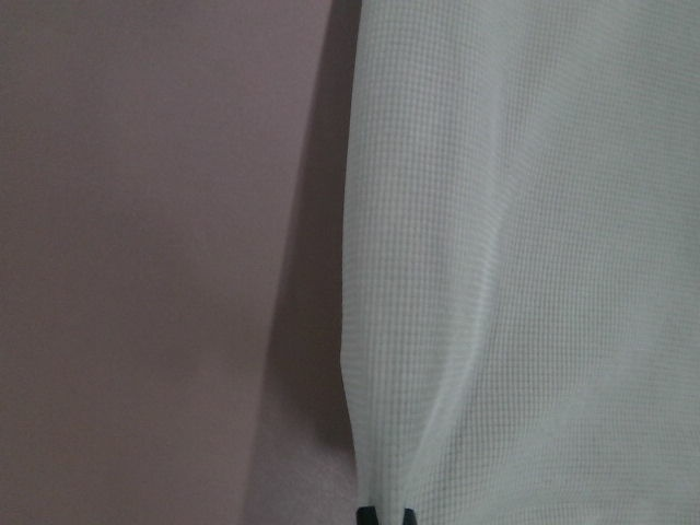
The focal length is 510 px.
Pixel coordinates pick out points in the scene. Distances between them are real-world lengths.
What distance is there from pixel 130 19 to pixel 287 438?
16.5 centimetres

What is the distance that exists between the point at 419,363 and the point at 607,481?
0.390ft

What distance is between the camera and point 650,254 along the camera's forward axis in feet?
0.757

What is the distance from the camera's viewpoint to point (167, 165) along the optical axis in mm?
186

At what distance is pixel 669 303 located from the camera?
0.764 feet

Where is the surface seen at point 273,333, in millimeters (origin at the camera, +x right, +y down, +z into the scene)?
(-29, 26, 194)

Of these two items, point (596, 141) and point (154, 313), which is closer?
point (154, 313)

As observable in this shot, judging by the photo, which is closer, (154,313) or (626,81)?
(154,313)

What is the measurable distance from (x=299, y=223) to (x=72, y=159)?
0.083 metres

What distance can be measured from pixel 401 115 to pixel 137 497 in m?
0.167

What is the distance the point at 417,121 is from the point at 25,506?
19.2cm

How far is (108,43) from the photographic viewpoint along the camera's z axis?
181mm

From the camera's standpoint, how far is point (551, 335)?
210 mm

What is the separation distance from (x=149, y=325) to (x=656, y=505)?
225mm

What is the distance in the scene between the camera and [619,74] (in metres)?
0.225

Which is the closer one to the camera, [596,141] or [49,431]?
[49,431]

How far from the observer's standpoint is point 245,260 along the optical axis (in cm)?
19.1

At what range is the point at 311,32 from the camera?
0.195 meters

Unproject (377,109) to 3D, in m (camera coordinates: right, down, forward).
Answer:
(0.010, -0.055, 0.179)

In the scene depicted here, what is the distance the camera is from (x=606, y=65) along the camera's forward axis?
8.81 inches

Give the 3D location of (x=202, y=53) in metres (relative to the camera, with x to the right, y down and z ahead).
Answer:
(-0.054, -0.078, 0.188)
